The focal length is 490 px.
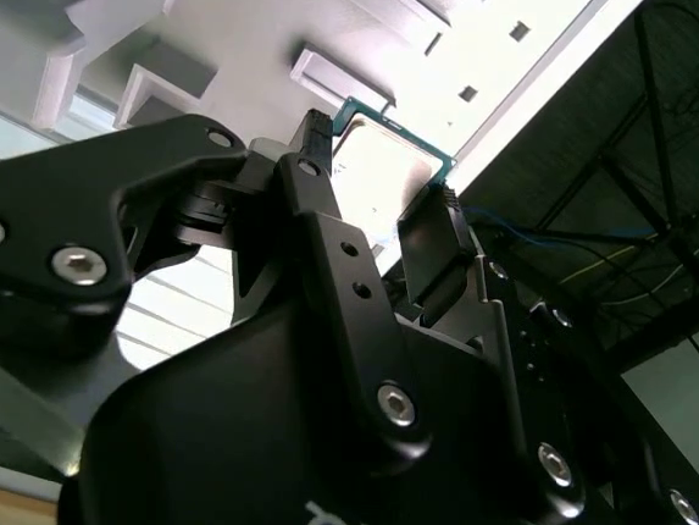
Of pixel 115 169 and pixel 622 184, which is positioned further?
pixel 622 184

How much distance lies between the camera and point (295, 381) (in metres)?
0.072

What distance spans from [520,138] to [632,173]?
0.309 meters

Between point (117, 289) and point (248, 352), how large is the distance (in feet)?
0.066

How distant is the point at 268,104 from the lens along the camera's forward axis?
0.898 feet

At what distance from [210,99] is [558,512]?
263 mm

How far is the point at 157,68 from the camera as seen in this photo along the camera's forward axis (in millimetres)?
230

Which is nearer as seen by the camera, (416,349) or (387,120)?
(416,349)

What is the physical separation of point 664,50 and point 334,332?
4.187 feet

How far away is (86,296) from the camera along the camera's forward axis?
61 mm

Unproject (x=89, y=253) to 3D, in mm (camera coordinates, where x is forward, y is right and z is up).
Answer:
(67, -36, 1)

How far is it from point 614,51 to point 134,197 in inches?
47.95

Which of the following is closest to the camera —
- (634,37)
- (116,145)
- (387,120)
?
(116,145)

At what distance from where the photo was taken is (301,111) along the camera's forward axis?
27.6 centimetres

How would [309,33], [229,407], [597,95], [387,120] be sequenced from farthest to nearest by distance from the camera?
[597,95], [309,33], [387,120], [229,407]

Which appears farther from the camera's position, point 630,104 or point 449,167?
point 630,104

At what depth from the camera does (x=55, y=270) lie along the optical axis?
2.43 inches

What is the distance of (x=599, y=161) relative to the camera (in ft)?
3.895

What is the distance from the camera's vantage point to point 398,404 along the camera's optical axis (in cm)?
7.0

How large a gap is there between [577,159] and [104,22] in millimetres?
1233

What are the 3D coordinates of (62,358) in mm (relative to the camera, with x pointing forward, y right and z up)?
(65, -39, -13)

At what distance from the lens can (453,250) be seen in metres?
0.135

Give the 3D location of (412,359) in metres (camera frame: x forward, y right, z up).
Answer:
(0.087, 0.011, -0.017)
